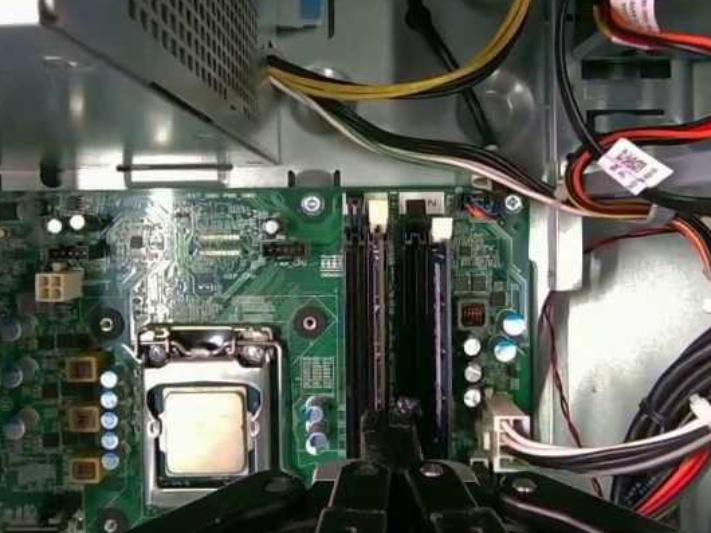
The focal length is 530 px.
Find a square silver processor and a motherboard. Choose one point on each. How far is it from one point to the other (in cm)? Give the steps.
Square silver processor: at (203, 438), depth ~ 18.9 cm
Motherboard: at (140, 348), depth ~ 19.1 cm
Gap across the image ~ 3.9 cm
Depth gap = 19.1 - 18.9 = 0.2 cm
Total distance = sqrt(gap across the image**2 + depth gap**2) = sqrt(3.9**2 + 0.2**2) = 3.9 cm
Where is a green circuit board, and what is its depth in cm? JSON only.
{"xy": [158, 257], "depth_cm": 19.4}
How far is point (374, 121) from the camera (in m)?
0.20
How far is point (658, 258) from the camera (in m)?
0.21
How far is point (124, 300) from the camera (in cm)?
19.4
